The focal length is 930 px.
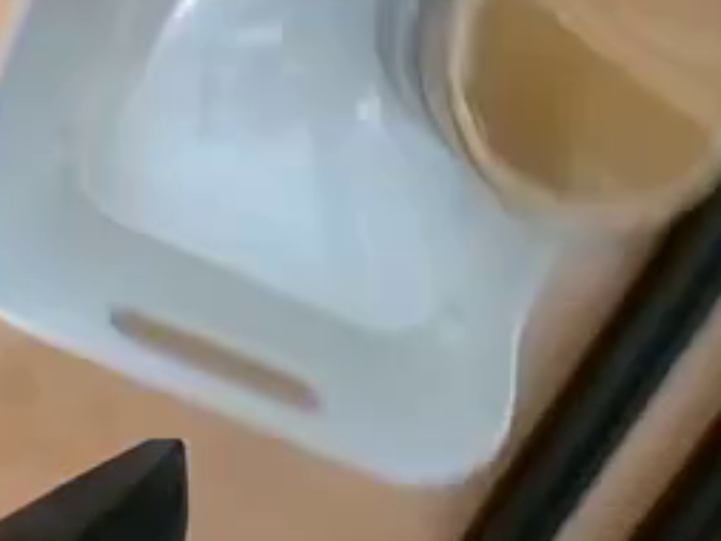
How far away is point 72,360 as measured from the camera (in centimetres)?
29.3

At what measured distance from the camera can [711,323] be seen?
29.2cm

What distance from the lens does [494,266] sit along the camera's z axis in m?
0.26

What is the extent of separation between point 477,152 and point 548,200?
0.02 metres

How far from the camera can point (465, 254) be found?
28.4cm

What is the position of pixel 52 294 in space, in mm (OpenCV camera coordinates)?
(-72, 6, 217)

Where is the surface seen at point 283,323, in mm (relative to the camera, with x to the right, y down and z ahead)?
(-23, 16, 279)

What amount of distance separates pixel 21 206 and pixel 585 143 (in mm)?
148

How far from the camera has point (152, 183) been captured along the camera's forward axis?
27.4 cm

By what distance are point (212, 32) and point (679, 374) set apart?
18.0cm

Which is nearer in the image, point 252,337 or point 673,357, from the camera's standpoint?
point 252,337

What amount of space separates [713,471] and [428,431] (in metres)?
0.13

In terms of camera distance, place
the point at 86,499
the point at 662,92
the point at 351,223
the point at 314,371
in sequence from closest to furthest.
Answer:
the point at 86,499
the point at 662,92
the point at 314,371
the point at 351,223

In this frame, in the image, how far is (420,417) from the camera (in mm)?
225

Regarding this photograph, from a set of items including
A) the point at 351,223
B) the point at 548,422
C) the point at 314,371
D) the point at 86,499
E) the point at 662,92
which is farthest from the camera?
the point at 548,422

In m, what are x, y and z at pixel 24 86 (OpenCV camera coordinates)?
(-0.080, -0.044, 0.224)

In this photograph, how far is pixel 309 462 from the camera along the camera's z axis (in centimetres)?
30.7

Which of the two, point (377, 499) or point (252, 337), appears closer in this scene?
point (252, 337)

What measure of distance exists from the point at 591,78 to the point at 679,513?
19.1 centimetres

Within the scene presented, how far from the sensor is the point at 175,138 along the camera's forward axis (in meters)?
0.27

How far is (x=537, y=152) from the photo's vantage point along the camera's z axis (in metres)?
0.17

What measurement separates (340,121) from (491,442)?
10.7 cm

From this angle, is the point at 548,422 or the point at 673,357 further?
the point at 548,422
